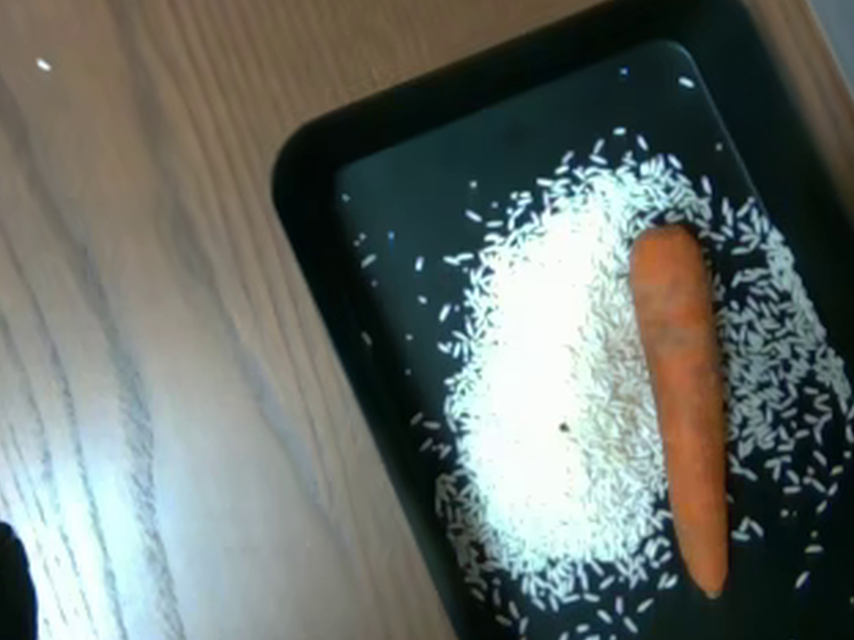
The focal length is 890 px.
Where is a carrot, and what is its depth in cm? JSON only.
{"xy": [671, 283], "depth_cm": 32.5}
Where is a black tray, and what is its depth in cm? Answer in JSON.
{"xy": [447, 143], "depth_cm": 35.4}
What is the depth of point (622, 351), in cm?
34.5
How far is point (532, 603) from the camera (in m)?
0.332
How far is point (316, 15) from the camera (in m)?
0.361
